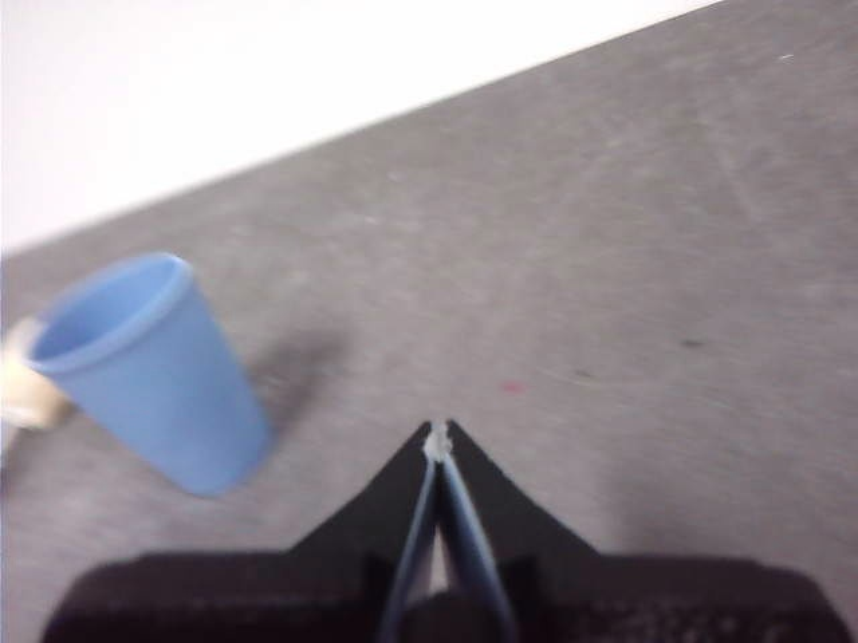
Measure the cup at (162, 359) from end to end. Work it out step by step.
Actual size ≈ 12.6 cm
Edges: (75, 288), (267, 445)
Size in pixels = √((267 − 75)² + (445 − 288)²) = 248 px
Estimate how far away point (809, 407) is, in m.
0.24
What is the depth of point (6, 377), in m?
0.43
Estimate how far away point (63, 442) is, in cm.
41.3
